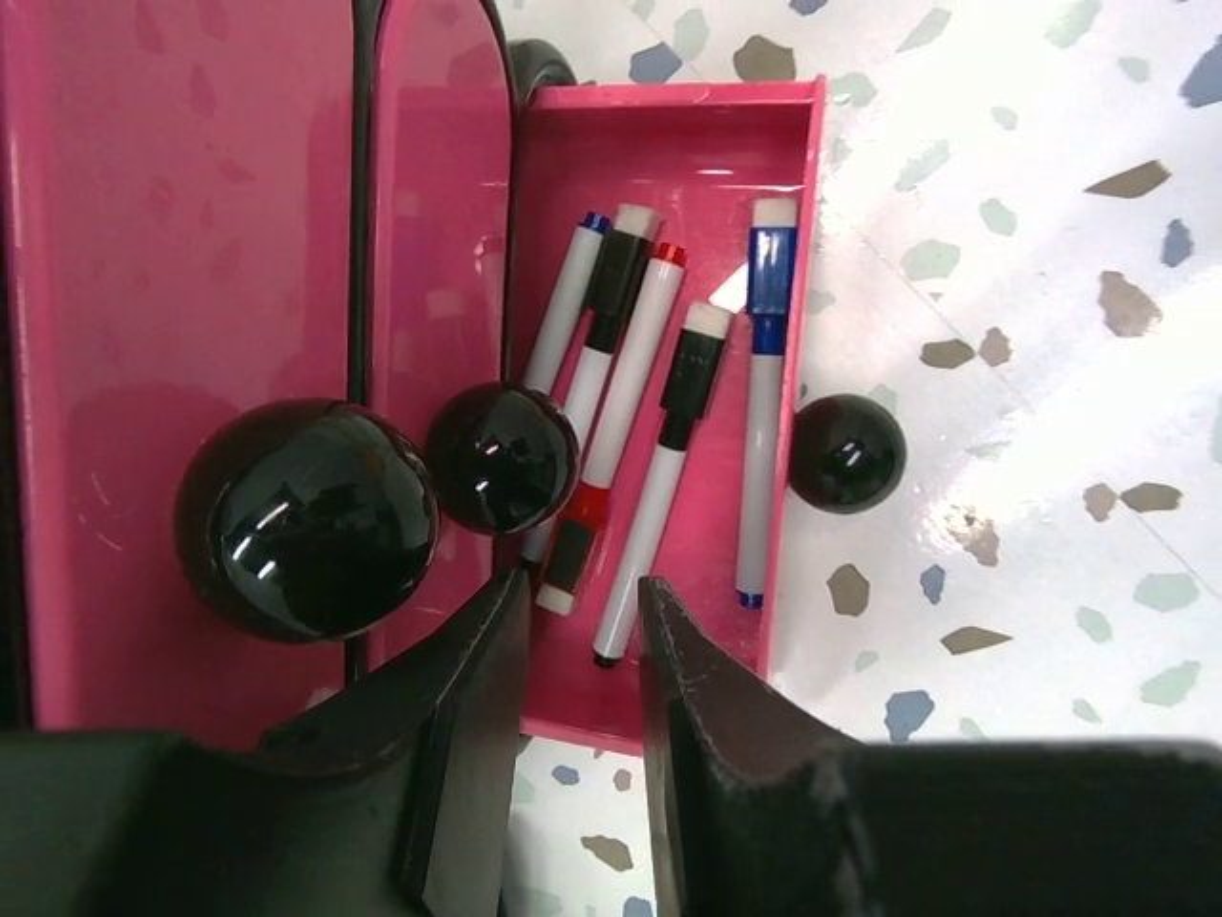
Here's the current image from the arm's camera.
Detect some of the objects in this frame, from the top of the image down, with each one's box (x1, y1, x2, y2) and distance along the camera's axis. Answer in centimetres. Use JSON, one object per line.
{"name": "pink drawer cabinet", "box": [0, 0, 825, 751], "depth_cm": 8.4}
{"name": "white eraser", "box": [752, 199, 798, 227], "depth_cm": 19.1}
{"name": "blue dry-erase marker", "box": [735, 199, 798, 609], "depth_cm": 18.9}
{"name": "white eraser", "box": [613, 204, 661, 241], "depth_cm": 20.1}
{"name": "blue dry-erase marker", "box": [523, 212, 611, 394], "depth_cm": 21.2}
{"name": "white eraser", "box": [684, 302, 733, 338], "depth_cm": 20.1}
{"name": "white eraser", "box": [535, 585, 575, 617], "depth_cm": 22.3}

